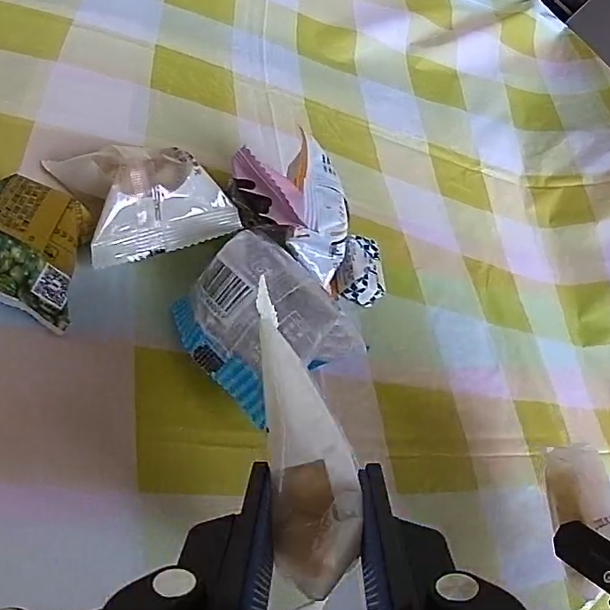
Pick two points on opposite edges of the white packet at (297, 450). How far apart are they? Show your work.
Real size ≈ 1.7 cm
Endpoints: (269, 452), (350, 447)
Size in the image = √((350 - 269)² + (452 - 447)²) = 81 px
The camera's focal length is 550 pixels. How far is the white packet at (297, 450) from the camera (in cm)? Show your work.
Distance = focal length × real size / size in the image = 550 × 1.7 / 81 = 11.5 cm
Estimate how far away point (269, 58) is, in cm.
36.6
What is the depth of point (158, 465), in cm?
17.9
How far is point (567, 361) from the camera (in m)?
0.394
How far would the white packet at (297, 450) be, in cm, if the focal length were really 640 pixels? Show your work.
Distance = focal length × real size / size in the image = 640 × 1.7 / 81 = 13.4 cm
